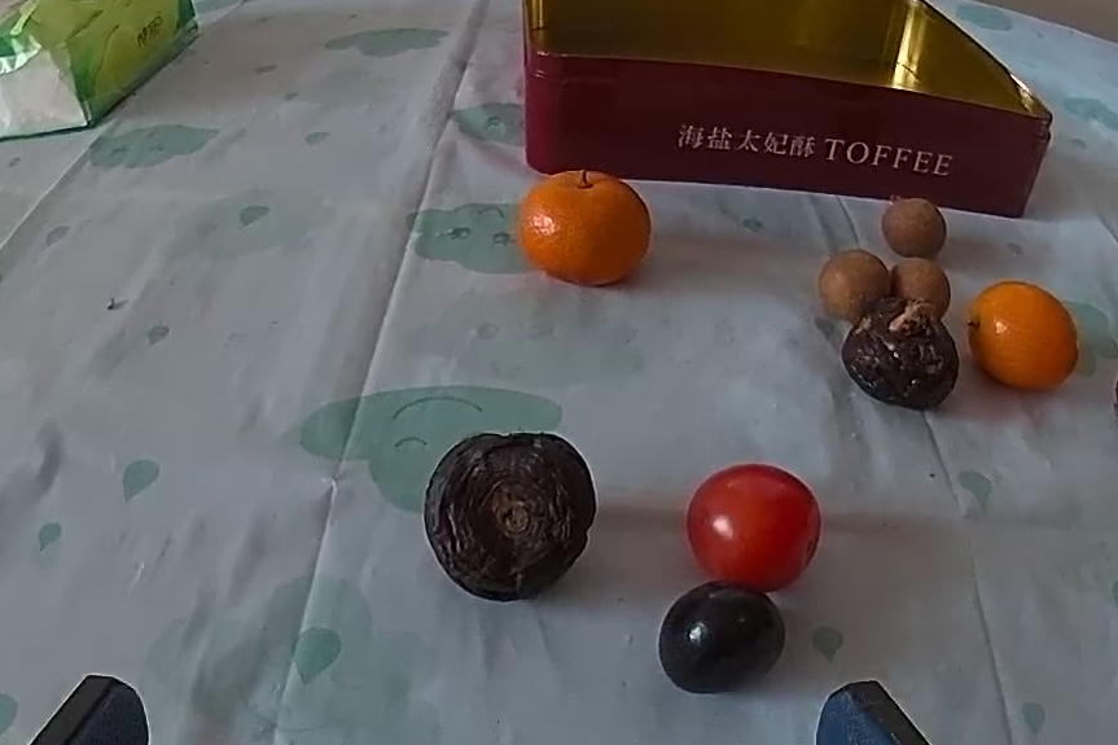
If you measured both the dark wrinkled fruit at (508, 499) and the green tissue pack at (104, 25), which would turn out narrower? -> dark wrinkled fruit
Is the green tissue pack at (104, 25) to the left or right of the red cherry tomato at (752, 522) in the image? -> left
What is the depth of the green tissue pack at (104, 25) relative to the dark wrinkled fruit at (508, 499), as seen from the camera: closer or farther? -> farther
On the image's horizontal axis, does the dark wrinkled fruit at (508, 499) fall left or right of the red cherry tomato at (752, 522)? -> left
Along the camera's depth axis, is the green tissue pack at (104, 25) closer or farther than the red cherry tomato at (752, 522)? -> farther
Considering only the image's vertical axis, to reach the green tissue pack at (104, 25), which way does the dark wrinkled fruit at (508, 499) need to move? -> up
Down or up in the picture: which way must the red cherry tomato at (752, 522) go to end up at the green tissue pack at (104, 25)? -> up
